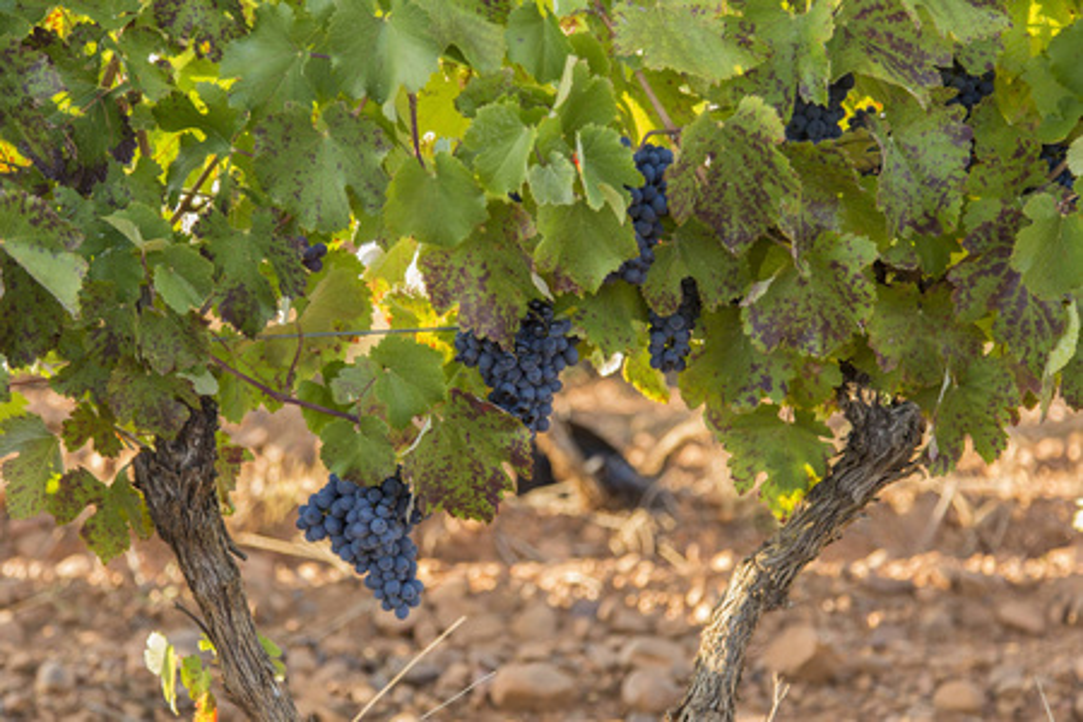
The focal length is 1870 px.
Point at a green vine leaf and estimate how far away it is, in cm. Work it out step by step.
Position in the image: (321, 164)
Opposite edges: (256, 140), (383, 186)
Span in the image = sqrt((383 - 256)^2 + (186 - 140)^2) = 135 px
Physical span ≈ 11.2 cm
Depth = focal length * physical span / span in the image = 1870 * 11.2 / 135 = 155.1 cm
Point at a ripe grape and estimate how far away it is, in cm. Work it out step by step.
Position in the image: (369, 535)
Opposite edges: (328, 477), (419, 602)
Span in the image = sqrt((419 - 328)^2 + (602 - 477)^2) = 155 px
Physical span ≈ 14.0 cm
Depth = focal length * physical span / span in the image = 1870 * 14.0 / 155 = 168.9 cm
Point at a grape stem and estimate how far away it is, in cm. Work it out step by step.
Position in the image: (282, 395)
Opposite edges: (210, 357), (359, 422)
Span in the image = sqrt((359 - 210)^2 + (422 - 357)^2) = 163 px
Physical span ≈ 15.0 cm
Depth = focal length * physical span / span in the image = 1870 * 15.0 / 163 = 172.1 cm
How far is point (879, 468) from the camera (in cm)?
192.4
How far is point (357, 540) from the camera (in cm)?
167.6
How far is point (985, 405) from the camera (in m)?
1.758
